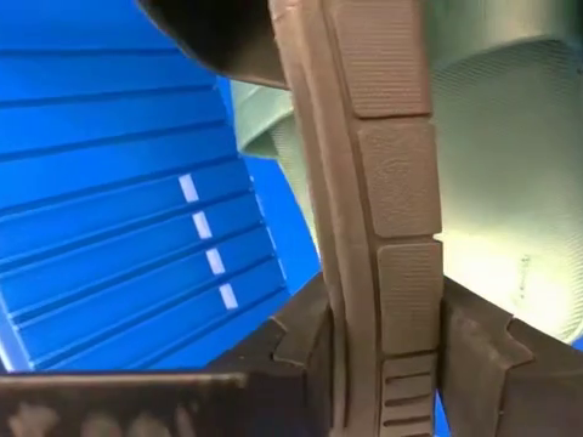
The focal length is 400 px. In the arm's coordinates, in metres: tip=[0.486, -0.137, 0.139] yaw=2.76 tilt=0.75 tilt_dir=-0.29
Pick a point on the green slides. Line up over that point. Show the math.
Green slides: pixel (516, 182)
Where the gripper would land: (526, 194)
Offset right in the picture ≈ -0.006 m
Offset up in the picture ≈ 0.004 m
Picture right, in the arm's axes = (cos(yaw), sin(yaw)) = (cos(2.76), sin(2.76)) = (-0.928, 0.372)
Picture up, in the arm's axes = (-sin(yaw), cos(yaw)) = (-0.372, -0.928)
Move = offset right × picture right + offset up × picture up = -0.006 × (-0.928, 0.372) + 0.004 × (-0.372, -0.928) = (0.004, -0.006) m
Goal = tip + move = (0.486, -0.137) + (0.004, -0.006) = (0.490, -0.143) m
Length of the move = √(0.004² + (-0.006)²) = 0.007 m
Lined up already (within 0.02 m)? 0.007 < 0.02, so yes
